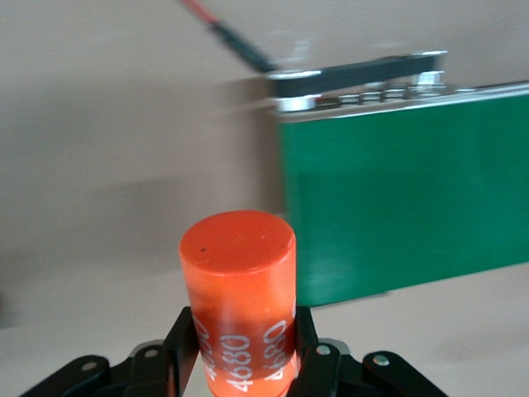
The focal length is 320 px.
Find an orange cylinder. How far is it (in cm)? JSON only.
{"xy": [237, 254], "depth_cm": 11.6}
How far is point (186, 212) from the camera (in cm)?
27.5
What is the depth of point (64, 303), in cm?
29.4
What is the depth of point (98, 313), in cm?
30.6
